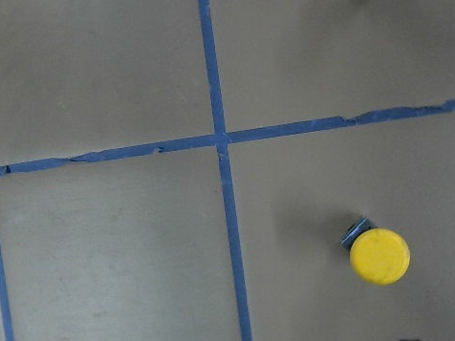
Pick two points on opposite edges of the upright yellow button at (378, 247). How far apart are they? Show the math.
Actual size ≈ 3.7 cm
Edge pixels: (359, 275), (391, 231)
Size in the image = √((391 - 359)² + (275 - 231)²) = 54 px
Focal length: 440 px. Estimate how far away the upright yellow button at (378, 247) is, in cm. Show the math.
Depth = focal length × actual size / size in the image = 440 × 3.7 / 54 = 30.1 cm
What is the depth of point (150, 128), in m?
0.406
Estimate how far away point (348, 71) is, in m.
0.373
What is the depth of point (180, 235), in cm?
40.6
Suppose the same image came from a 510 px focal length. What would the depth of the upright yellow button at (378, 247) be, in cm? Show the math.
Depth = focal length × actual size / size in the image = 510 × 3.7 / 54 = 34.9 cm
